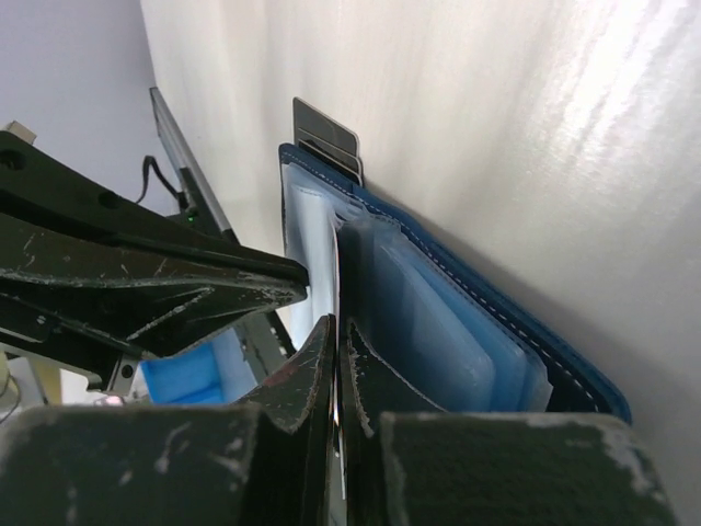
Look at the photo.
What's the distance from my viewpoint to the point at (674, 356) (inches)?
approx. 2.7 in
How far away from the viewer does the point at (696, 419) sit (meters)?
approx. 0.068 m
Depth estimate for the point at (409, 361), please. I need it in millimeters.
approx. 127 mm
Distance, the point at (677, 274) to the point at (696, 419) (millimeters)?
approx. 24 mm
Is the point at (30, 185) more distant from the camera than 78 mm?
yes
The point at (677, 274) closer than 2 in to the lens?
no
